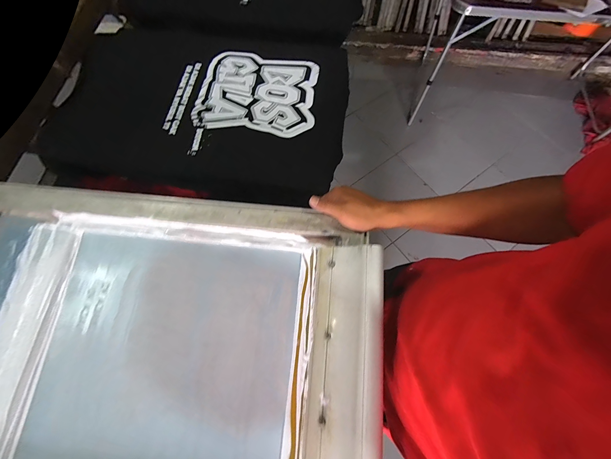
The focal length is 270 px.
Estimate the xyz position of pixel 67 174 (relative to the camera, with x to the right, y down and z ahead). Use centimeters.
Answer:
(-55.0, -12.7, 62.5)

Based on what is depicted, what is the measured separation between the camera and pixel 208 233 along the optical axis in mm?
449

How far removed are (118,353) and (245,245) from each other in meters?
0.24

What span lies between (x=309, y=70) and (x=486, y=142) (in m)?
1.60

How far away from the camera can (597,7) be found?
3.447 feet

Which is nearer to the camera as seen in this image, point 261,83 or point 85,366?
point 85,366

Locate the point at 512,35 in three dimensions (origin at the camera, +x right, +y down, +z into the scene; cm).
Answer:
(132.1, -123.5, 173.0)

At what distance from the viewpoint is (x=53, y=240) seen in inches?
17.68

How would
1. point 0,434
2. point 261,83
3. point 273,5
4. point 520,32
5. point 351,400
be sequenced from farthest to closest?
point 520,32, point 273,5, point 261,83, point 0,434, point 351,400

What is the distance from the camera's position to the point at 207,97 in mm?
624

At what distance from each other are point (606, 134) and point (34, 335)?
2557 millimetres

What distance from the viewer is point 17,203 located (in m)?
0.45

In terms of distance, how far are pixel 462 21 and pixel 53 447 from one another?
1.69 metres

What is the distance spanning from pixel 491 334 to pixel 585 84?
2.50 m

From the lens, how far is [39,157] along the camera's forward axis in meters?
0.61

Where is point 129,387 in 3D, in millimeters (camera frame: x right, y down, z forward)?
(-248, 223, 382)

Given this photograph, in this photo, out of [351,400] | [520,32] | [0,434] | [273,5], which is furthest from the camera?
[520,32]

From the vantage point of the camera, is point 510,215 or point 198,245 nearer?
point 510,215

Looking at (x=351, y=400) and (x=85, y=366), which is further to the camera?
(x=85, y=366)

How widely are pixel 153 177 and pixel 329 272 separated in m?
0.43

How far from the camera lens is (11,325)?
40.5 cm

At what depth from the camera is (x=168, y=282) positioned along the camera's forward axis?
0.43 m

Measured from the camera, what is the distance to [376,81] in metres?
1.95
